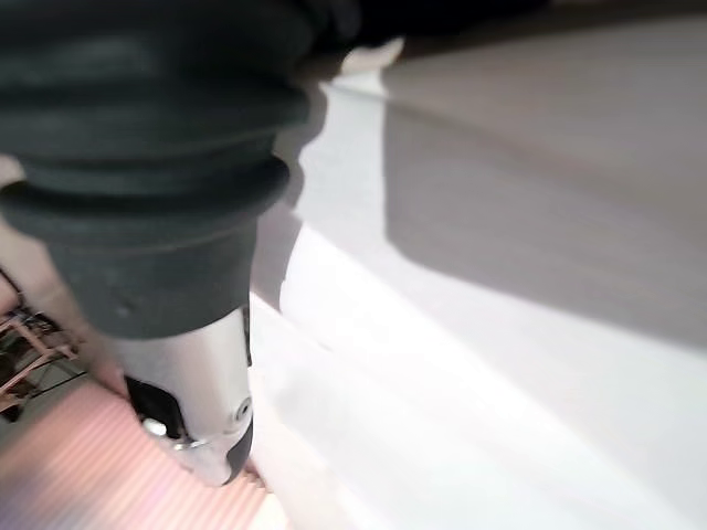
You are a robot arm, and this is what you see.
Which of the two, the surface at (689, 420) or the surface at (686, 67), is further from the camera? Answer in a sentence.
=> It's the surface at (689, 420).
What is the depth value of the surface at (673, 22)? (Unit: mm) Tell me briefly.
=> Estimated at 98mm.
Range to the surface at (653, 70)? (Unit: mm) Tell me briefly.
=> Roughly 104mm.
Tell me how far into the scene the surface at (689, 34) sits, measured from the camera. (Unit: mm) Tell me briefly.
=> 97mm or so.
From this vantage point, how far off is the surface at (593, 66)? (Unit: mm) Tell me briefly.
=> About 112mm from the camera.
